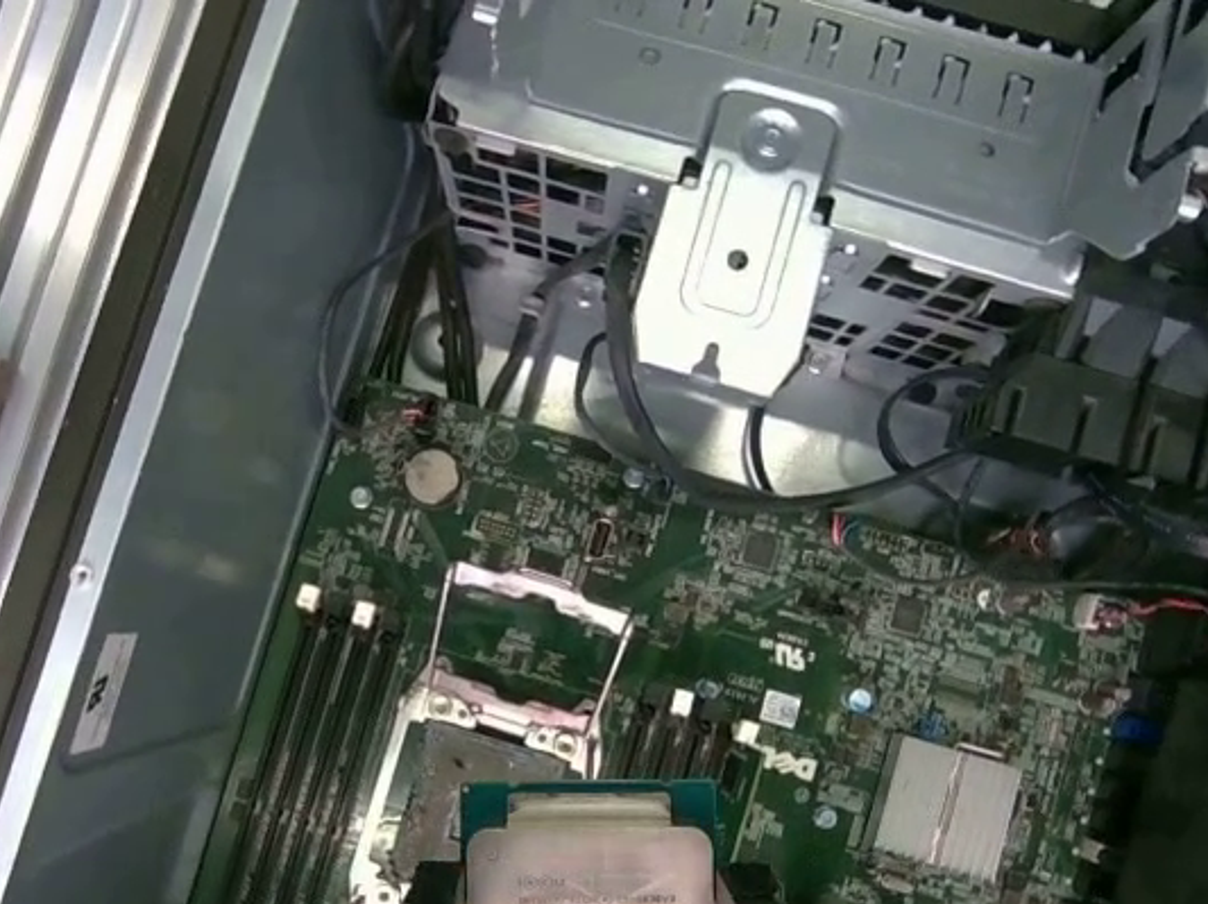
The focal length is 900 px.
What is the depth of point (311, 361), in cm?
29.5
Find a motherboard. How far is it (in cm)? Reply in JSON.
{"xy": [508, 610], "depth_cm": 32.8}
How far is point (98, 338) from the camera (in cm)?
18.5
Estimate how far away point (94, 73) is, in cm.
36.8
